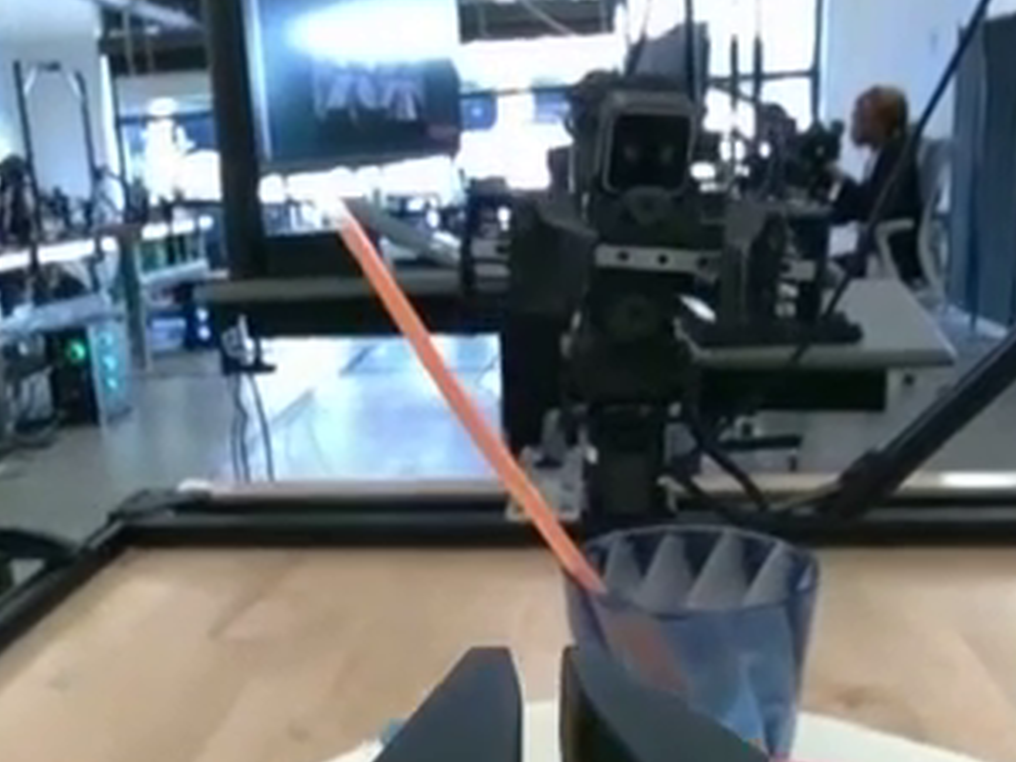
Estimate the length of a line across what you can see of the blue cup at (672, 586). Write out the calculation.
Real size: about 8.8 cm
Edges: (593, 541), (805, 663)
Apparent size = sqrt((805 - 593)^2 + (663 - 541)^2) = 245 px
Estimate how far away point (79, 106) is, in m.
5.41
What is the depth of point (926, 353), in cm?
103.4
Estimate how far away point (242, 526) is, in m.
0.80
